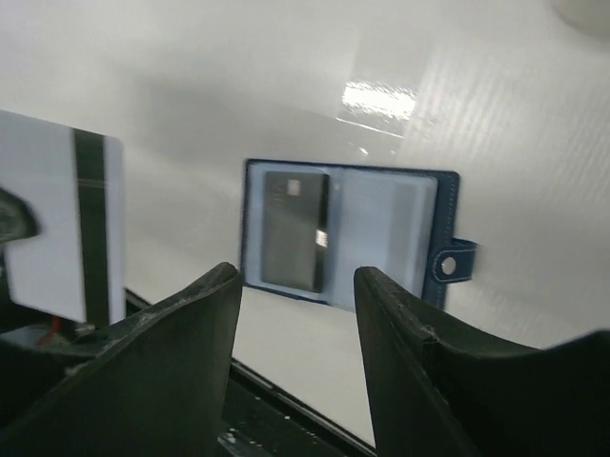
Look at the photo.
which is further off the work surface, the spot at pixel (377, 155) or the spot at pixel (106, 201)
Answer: It's the spot at pixel (106, 201).
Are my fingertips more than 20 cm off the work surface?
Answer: no
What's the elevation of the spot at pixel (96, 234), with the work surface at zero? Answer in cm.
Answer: Its height is 16.4 cm.
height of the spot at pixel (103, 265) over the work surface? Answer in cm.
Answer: Its height is 16.1 cm.
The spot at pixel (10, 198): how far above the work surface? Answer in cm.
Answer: Its height is 17.5 cm.
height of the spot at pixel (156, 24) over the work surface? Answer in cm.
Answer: Its height is 0.0 cm.
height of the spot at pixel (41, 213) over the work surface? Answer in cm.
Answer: Its height is 17.1 cm.
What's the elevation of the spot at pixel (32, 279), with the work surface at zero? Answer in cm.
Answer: Its height is 17.0 cm.
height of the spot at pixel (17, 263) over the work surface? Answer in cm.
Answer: Its height is 17.2 cm.
